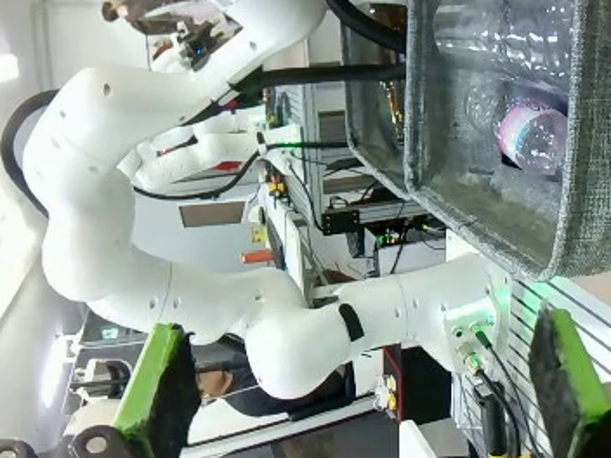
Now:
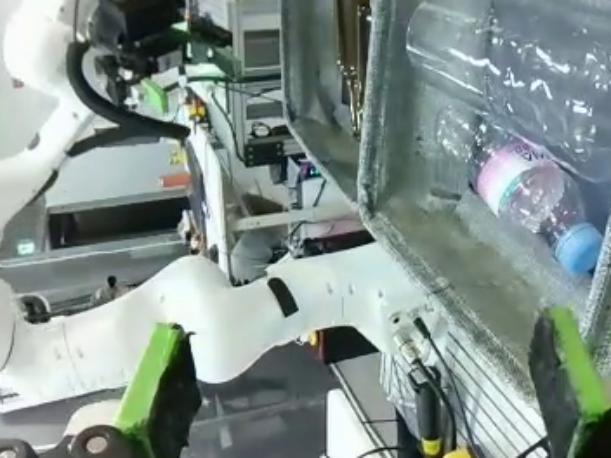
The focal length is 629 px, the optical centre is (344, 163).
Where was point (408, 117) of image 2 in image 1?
[445, 104]
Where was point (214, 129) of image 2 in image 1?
[293, 202]
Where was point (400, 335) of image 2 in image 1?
[463, 350]
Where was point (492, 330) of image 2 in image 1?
[510, 242]
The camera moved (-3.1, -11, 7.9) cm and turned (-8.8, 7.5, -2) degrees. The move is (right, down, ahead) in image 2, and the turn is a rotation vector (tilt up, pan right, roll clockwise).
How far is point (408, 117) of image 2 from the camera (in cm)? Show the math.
Match in image 1: (445, 104)
Lens distortion: small
Without the rotation = (445, 104) rotated by (8.8, -7.5, 2) degrees = (367, 8)
Parallax in y = 8 - 117 = -109 px
Pixels from centre = 8 - 163 = -155 px
Depth = (focal length × move down - pixels from centre × move ahead) / parallax = (629 × (-11) - (-155) × 7.9) / (-109) = (-6919 - (-1224.5)) / (-109) = -5694.5 / (-109) = 52.2 cm
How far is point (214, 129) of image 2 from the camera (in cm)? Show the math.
Match in image 1: (293, 202)
Lens distortion: small
Without the rotation = (293, 202) rotated by (8.8, -7.5, 2) degrees = (209, 102)
Parallax in y = 102 - 129 = -27 px
Pixels from centre = 102 - 163 = -61 px
Depth = (focal length × move down - pixels from centre × move ahead) / parallax = (629 × (-11) - (-61) × 7.9) / (-27) = (-6919 - (-481.9)) / (-27) = -6437.1 / (-27) = 238.4 cm
